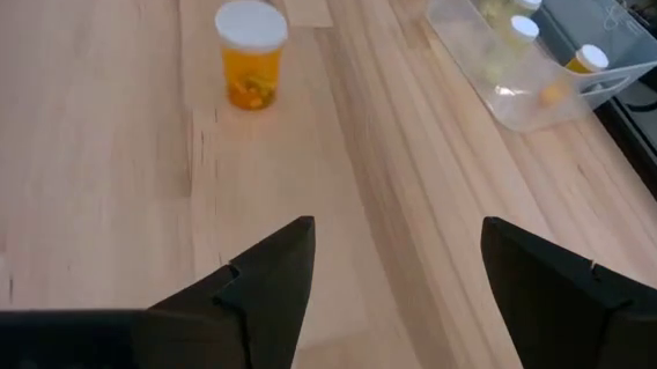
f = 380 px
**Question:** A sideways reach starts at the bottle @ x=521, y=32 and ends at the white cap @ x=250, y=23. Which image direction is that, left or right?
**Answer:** Left.

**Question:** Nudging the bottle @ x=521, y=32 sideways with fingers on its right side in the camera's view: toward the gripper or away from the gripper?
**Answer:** Toward the gripper.

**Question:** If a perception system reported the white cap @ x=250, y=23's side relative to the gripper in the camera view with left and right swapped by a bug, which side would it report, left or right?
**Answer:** Right.

